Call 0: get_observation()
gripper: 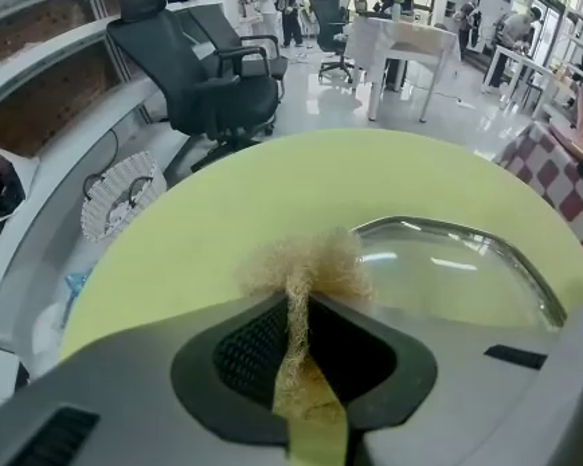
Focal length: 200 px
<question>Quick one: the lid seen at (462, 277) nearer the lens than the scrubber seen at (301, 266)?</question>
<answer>no</answer>
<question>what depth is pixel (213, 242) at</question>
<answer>approximately 17.9 cm</answer>
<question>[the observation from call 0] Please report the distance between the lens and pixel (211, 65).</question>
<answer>approximately 117.7 cm</answer>
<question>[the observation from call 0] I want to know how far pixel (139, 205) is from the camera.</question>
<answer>approximately 66.9 cm</answer>
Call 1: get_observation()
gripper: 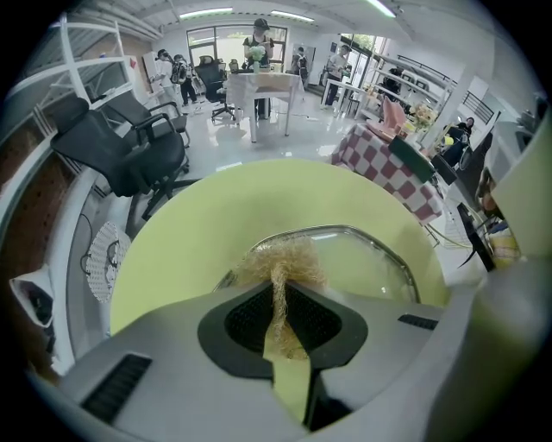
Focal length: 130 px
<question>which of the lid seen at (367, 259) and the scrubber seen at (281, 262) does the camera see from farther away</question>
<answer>the lid</answer>
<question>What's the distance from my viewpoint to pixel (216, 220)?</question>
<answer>approximately 17.5 cm</answer>
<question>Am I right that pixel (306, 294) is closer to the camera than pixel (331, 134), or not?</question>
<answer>yes</answer>
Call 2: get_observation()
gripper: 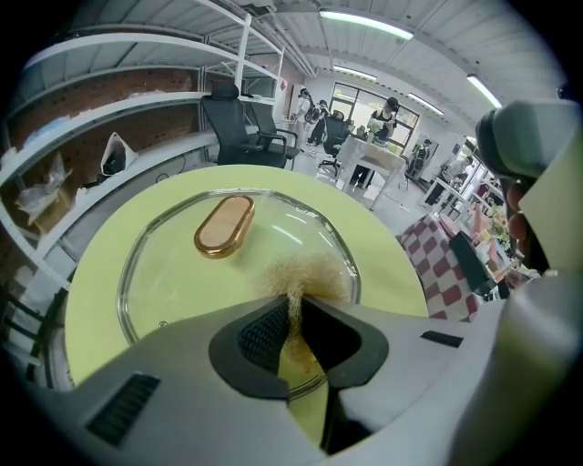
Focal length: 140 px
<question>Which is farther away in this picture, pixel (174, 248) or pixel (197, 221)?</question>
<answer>pixel (197, 221)</answer>
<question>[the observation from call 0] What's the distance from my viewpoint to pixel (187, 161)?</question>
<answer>approximately 136.8 cm</answer>
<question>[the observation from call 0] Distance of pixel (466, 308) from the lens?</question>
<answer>approximately 13.1 cm</answer>
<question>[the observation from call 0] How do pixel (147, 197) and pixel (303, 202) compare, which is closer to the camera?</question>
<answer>pixel (303, 202)</answer>
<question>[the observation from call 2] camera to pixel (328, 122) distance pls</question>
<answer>approximately 221.0 cm</answer>
